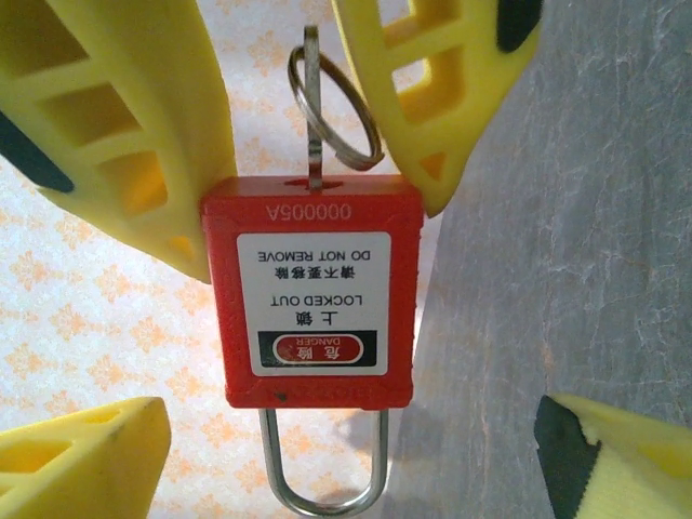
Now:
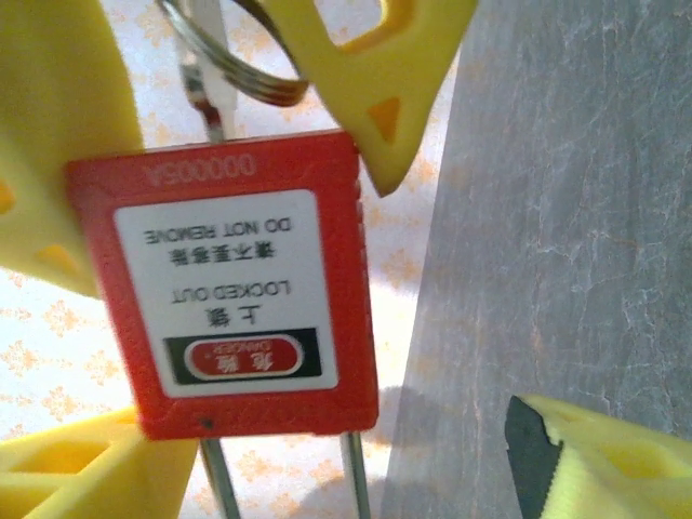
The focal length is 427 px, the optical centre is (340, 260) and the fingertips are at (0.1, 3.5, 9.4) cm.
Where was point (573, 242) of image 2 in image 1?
[585, 262]
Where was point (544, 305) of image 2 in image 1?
[555, 322]
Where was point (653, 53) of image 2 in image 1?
[666, 86]
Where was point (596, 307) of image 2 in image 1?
[608, 325]
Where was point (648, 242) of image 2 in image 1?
[661, 264]
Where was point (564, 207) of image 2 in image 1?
[577, 228]
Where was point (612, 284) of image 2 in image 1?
[625, 304]
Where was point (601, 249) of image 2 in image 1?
[614, 269]
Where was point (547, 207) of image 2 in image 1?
[559, 227]
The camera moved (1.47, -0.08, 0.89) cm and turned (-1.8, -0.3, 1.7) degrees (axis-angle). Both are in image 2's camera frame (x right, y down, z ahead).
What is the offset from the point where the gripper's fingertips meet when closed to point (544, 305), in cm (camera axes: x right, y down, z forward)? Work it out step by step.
In image 1: (555, 322)
Lens distortion: small
Corrected for the turn = (555, 322) rotated by (1.8, 0.3, -1.7) degrees = (559, 302)
Parallax in x = 559 − 544 = 15 px
Pixels from centre = 559 − 340 = 219 px
Depth = (focal length × move right − pixels from centre × move ahead) / parallax = (427 × 1.47 − 219 × 0.89) / 15 = (627.69 − 194.91) / 15 = 432.78 / 15 = 28.9 cm
Right of the camera = (x − centre x) × depth / focal length = (544 − 340) × 28.9 / 427 = 13.8 cm
Down from the camera = (y − centre y) × depth / focal length = (305 − 260) × 28.9 / 427 = 3.0 cm
Offset = (right, down, depth) − fingertips = (13.8, 3.0, 28.9) − (0.1, 3.5, 9.4) = (13.7, -0.5, 19.5) cm
If I closed now, would that point be between the fingertips? no
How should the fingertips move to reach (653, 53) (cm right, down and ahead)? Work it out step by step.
In image 1: (666, 86)
Lens distortion: small
Corrected for the turn = (666, 86) rotated by (1.8, 0.3, -1.7) degrees = (669, 60)
Parallax in x = 669 − 653 = 16 px
Pixels from centre = 669 − 340 = 329 px
Depth = (focal length × move right − pixels from centre × move ahead) / parallax = (427 × 1.47 − 329 × 0.89) / 16 = (627.69 − 292.81) / 16 = 334.88 / 16 = 20.9 cm
Right of the camera ≈ 15.5 cm
Down from the camera ≈ -10.3 cm
Offset = (right, down, depth) − fingertips = (15.5, -10.3, 20.9) − (0.1, 3.5, 9.4) = (15.4, -13.8, 11.5) cm
If I closed now, would that point be between the fingertips? no
